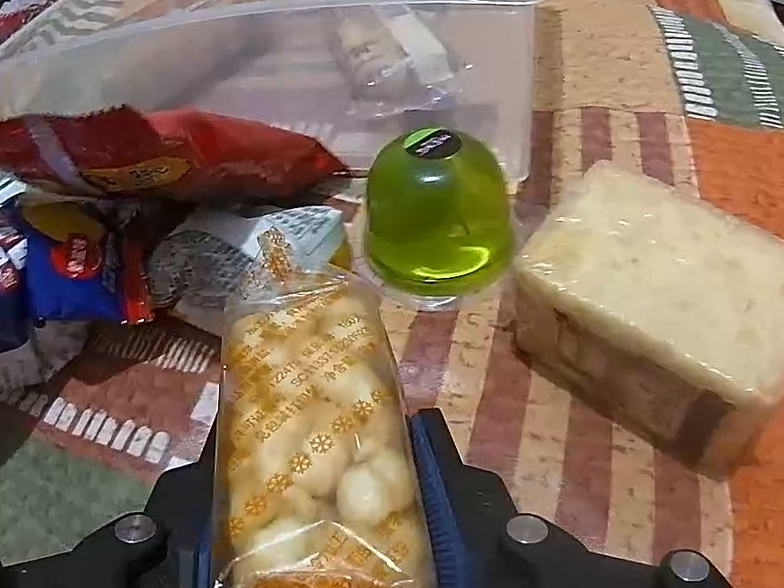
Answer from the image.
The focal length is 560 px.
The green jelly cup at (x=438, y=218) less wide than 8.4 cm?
Yes
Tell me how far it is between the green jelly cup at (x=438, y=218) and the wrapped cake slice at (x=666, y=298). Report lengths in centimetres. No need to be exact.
7
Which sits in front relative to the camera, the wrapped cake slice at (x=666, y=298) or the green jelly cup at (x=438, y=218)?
wrapped cake slice
